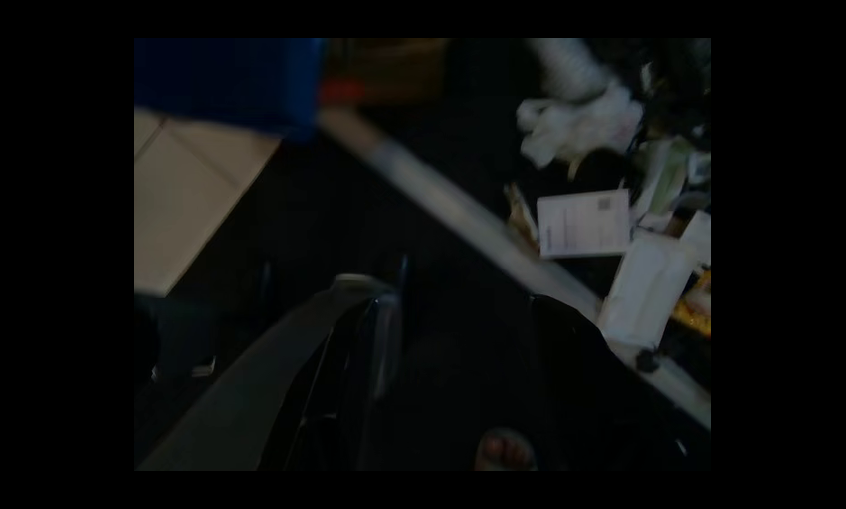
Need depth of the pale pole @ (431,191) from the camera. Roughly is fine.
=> roughly 66 centimetres
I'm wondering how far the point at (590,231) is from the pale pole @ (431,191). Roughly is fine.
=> roughly 28 centimetres
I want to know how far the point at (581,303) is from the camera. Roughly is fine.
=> roughly 67 centimetres
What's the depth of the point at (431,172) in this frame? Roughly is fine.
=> roughly 65 centimetres
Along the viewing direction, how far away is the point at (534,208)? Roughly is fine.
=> roughly 65 centimetres
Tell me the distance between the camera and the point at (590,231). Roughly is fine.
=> roughly 62 centimetres
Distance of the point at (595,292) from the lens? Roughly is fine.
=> roughly 67 centimetres
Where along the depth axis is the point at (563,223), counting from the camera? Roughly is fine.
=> roughly 63 centimetres
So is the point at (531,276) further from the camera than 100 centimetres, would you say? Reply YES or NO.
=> NO
